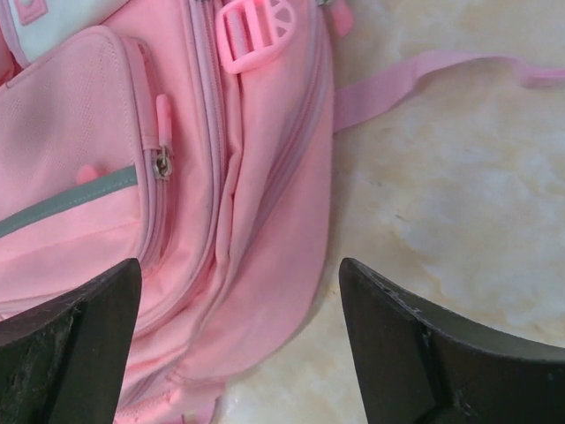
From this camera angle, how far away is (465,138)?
0.22 meters

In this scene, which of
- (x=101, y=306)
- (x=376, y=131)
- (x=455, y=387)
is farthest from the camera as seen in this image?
(x=376, y=131)

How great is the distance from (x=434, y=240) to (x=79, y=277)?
20.2cm

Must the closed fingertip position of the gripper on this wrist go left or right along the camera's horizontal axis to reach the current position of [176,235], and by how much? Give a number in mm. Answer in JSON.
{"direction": "left", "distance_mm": 36}

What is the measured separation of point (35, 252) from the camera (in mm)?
226

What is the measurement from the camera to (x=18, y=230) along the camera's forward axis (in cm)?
22.8

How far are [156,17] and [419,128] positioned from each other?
0.16 m

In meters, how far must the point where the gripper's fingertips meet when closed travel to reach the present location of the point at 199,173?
0.06

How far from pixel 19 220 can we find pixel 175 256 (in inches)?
4.76

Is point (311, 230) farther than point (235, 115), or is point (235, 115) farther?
point (311, 230)

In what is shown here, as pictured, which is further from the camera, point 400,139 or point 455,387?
point 400,139

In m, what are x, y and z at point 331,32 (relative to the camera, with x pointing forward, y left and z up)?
(0.248, -0.031, 0.116)

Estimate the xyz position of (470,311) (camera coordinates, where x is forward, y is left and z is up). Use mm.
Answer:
(214, -101, -54)

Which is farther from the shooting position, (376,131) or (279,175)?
(376,131)

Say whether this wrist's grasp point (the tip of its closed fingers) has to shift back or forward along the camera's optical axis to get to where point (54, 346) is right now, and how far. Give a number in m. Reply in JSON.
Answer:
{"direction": "back", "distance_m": 0.070}

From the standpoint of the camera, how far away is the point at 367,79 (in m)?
0.24

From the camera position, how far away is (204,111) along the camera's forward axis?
7.20 inches

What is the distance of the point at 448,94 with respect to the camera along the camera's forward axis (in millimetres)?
220

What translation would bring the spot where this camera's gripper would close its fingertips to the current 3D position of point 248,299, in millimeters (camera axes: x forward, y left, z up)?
(66, 3, -28)

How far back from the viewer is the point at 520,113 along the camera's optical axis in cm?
20.6

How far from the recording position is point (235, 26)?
182 millimetres

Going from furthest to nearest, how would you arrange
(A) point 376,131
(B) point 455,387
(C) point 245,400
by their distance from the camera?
(C) point 245,400 > (A) point 376,131 > (B) point 455,387

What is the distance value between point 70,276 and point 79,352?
0.461 feet

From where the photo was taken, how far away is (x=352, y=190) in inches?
9.52

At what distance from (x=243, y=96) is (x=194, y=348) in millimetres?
137

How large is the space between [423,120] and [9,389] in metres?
0.22

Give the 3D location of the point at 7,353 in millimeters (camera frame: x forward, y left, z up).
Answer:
(62, 48, -25)
